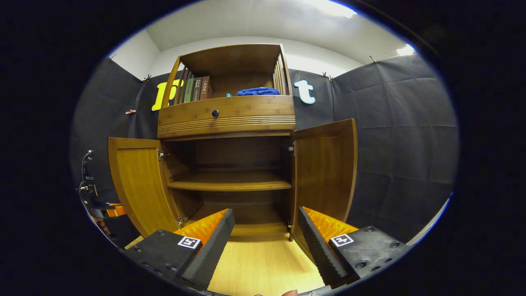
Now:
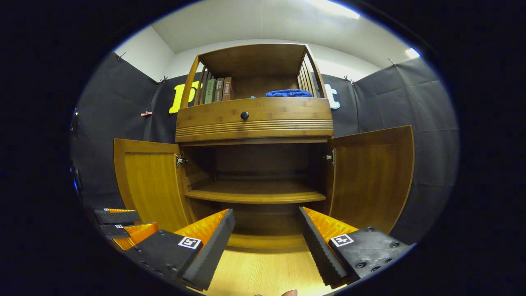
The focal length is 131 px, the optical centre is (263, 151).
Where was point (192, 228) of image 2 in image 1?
on the gripper
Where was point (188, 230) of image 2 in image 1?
on the gripper
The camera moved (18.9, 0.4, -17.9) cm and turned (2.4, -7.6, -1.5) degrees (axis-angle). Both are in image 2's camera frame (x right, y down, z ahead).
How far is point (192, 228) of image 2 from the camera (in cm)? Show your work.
Match in image 1: it moves with the camera, so can't triangulate
Depth by eye: about 8.7 cm
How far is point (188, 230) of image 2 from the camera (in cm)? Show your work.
Match in image 1: it moves with the camera, so can't triangulate
Depth by eye: about 8.2 cm
